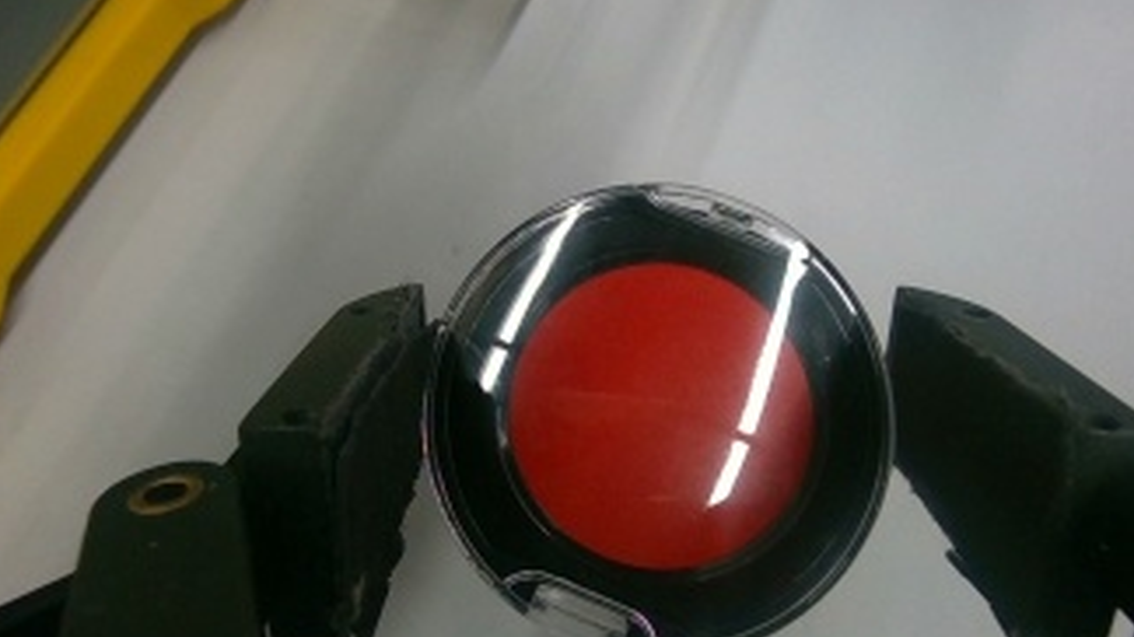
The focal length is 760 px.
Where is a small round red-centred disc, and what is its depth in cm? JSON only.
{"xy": [659, 446], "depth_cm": 8.6}
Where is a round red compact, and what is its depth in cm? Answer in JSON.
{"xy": [659, 400], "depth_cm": 8.7}
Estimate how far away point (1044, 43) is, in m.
0.206
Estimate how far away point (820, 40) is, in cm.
20.7
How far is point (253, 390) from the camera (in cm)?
17.6
